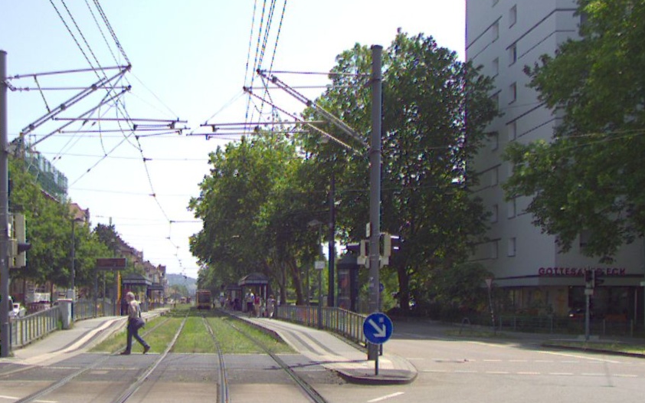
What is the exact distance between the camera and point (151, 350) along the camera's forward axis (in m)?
20.9

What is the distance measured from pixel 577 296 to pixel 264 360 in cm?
4736

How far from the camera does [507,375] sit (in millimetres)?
16443

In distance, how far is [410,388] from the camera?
521 inches

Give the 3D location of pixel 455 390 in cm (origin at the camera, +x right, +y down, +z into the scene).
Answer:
(214, 301, 1308)

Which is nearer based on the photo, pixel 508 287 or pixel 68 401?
pixel 68 401

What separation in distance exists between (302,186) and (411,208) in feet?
47.7

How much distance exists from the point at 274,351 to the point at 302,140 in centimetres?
5777

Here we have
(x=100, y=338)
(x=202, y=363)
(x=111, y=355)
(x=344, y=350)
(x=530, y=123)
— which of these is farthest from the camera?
(x=530, y=123)

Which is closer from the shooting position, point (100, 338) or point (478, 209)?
point (100, 338)

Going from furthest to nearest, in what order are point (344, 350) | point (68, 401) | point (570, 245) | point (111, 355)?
1. point (570, 245)
2. point (344, 350)
3. point (111, 355)
4. point (68, 401)

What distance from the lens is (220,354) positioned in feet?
67.4

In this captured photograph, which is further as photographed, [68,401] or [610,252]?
[610,252]

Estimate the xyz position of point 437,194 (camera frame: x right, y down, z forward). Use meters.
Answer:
(8.08, -0.29, 59.43)

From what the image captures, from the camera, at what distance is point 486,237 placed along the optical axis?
193 ft

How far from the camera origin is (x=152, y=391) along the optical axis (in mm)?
11880

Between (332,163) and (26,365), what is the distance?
4892 cm

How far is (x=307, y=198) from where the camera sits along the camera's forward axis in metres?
63.9

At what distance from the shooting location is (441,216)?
6171 centimetres

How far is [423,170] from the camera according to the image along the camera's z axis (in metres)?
61.0

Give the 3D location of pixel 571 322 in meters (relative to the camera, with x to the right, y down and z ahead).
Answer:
(13.78, 6.80, 47.19)

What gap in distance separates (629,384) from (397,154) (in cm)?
4591

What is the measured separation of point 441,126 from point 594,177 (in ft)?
71.4
